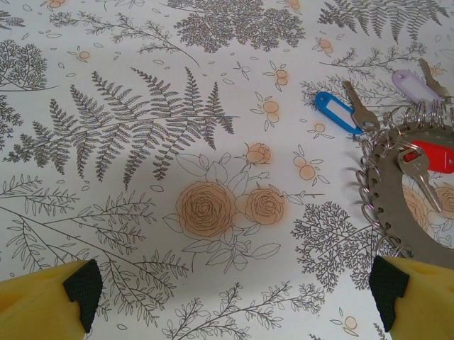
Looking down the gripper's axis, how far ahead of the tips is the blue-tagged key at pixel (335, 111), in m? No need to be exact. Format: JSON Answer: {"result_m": 0.16}
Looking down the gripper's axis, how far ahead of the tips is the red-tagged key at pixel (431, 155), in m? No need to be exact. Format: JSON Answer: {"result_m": 0.14}
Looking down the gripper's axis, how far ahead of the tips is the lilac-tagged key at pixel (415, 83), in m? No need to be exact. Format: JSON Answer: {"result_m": 0.20}
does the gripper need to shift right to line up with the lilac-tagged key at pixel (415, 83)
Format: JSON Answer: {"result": true}
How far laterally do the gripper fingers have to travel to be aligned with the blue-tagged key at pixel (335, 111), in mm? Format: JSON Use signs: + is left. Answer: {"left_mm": -86}
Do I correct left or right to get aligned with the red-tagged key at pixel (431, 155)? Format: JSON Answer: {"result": "right"}
